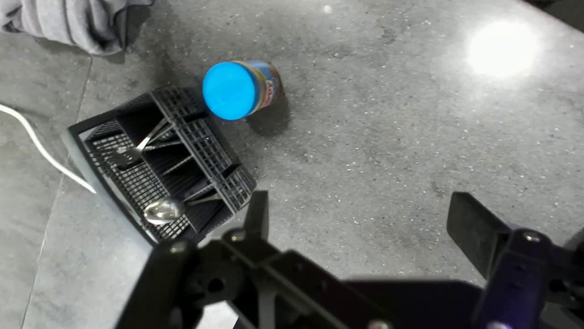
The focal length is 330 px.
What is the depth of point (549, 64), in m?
0.458
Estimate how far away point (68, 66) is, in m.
0.621
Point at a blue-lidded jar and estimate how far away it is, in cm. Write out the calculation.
Location: (230, 90)
Edges: (239, 60), (245, 117)
Apparent size = sqrt((245 - 239)**2 + (117 - 60)**2) = 57 px
True size ~ 7.0 cm
Distance from the camera = focal length * true size / apparent size = 330 * 7.0 / 57 = 40.5 cm
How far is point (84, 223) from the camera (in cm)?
70.8
